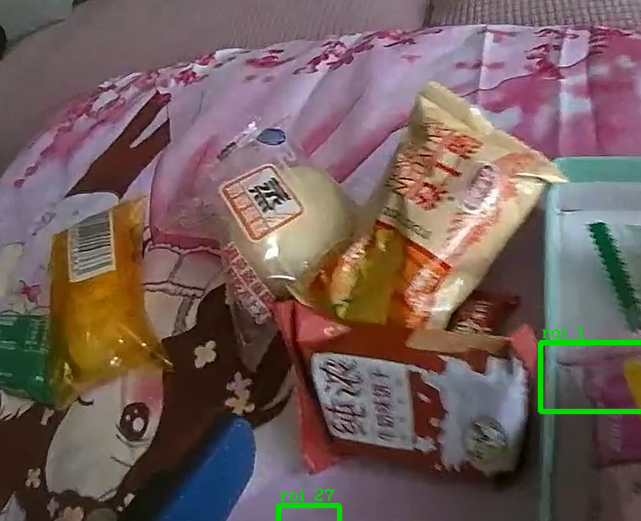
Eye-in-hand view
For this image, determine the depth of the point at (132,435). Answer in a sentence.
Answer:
The camera is separated from the point at (132,435) by 8.1in.
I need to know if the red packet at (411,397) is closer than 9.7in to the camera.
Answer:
Yes
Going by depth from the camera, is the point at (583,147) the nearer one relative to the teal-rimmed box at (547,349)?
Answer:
No
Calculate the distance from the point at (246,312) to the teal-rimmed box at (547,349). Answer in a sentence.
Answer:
The estimated distance from the teal-rimmed box at (547,349) to the point at (246,312) is 4.5in.
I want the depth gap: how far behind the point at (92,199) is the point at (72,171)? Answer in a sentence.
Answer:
Relative to the point at (92,199), the point at (72,171) is further back by 1.9in.
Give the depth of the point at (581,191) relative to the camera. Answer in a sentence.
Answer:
Looking through the camera, the point at (581,191) is about 7.0in away.
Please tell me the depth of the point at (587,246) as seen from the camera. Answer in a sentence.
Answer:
The camera is separated from the point at (587,246) by 6.7in.
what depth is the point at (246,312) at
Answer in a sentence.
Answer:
The point at (246,312) sits 7.7in from the camera.
